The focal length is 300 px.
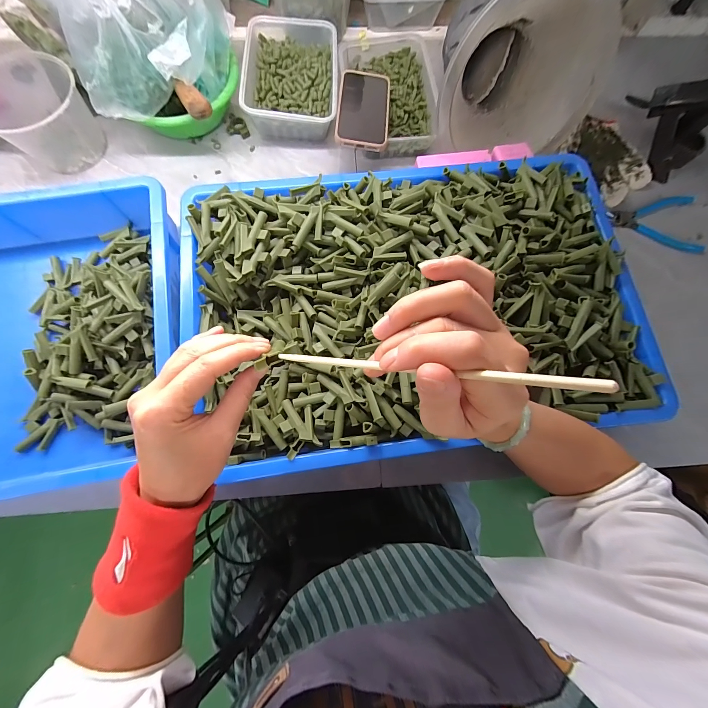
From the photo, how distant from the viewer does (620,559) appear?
229 mm

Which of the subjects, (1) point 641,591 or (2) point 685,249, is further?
(2) point 685,249

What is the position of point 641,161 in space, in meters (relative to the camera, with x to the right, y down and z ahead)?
(0.509, -0.340, 0.527)

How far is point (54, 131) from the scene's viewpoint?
47.0 cm

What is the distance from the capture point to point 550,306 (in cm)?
34.3

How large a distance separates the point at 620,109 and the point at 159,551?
3.594 feet

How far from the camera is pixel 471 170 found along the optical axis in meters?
0.41

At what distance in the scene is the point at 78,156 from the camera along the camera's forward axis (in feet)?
1.59

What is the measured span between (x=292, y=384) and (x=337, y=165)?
1.515 feet

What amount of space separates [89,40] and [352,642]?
714 mm

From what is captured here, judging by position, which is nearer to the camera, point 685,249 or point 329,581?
point 329,581

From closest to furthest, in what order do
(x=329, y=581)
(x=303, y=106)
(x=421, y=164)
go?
(x=329, y=581) < (x=421, y=164) < (x=303, y=106)

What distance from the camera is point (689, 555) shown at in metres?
0.21

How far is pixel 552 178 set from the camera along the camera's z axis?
41.4 cm

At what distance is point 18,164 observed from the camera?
1.593ft

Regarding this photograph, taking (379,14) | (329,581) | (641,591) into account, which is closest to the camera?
(641,591)

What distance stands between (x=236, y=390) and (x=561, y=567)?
322 mm

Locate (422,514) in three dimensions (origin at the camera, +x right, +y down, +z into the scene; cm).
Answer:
(10.7, 25.1, 46.7)

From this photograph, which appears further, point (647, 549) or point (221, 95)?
point (221, 95)

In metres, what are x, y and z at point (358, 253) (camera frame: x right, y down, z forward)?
(0.006, -0.121, 0.357)

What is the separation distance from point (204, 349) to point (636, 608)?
13.70 inches

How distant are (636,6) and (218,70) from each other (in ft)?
2.88

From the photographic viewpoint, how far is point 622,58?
2.170 feet
